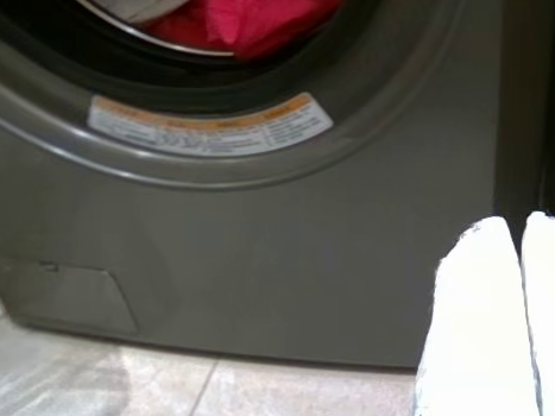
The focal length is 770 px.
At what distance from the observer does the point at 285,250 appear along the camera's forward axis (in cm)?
82.7

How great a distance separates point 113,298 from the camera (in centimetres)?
97.4

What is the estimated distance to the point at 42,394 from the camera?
1014 mm

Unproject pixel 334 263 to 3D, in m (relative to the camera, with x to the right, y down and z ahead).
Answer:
(0.061, 0.059, 0.822)

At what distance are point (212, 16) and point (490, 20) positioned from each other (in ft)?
0.941

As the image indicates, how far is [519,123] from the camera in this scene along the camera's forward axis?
658 mm

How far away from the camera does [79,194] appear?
858 millimetres

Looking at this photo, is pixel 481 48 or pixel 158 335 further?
pixel 158 335

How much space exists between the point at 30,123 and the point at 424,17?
1.345 ft

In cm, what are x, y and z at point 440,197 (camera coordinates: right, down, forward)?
(15.4, -1.0, 72.4)

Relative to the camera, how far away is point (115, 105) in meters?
0.803

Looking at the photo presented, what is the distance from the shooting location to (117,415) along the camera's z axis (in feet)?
3.178

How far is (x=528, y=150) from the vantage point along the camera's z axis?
2.232ft

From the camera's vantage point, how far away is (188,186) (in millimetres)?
798

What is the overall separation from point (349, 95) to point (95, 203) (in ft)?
1.003

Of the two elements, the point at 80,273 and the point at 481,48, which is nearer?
the point at 481,48

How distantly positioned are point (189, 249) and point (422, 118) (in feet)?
1.049

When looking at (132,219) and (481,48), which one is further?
(132,219)

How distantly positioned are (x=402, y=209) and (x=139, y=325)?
405 millimetres

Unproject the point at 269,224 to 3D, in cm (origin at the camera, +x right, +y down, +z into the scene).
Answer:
(-0.6, 1.7, 80.7)

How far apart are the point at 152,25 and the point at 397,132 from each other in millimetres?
348
